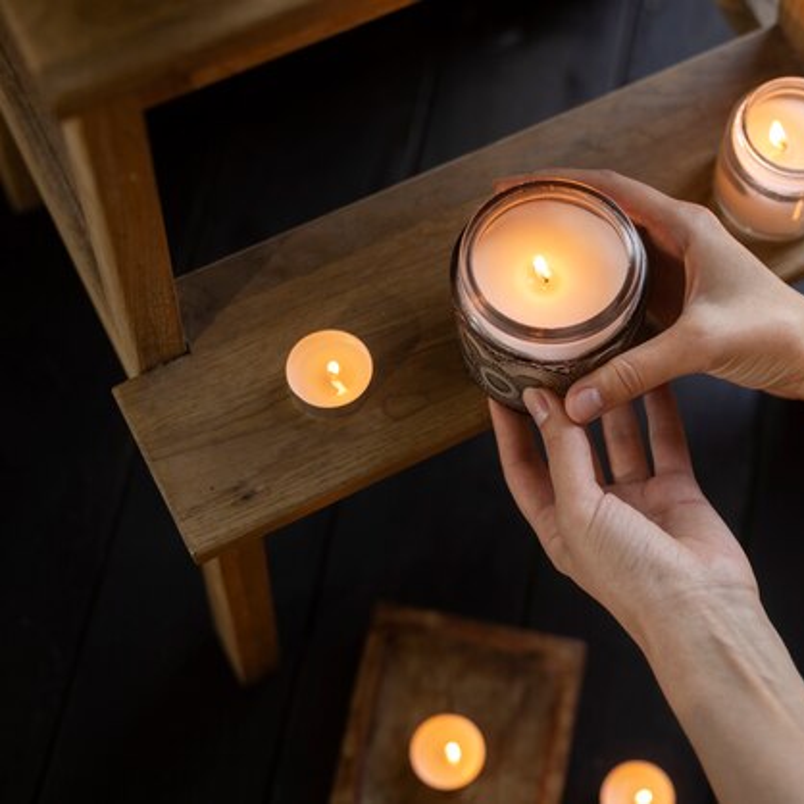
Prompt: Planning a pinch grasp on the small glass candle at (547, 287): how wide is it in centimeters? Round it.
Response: 9 centimetres

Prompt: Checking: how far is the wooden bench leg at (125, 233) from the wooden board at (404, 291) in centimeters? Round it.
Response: 17 centimetres

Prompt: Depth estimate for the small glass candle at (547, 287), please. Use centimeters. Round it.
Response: 93 centimetres

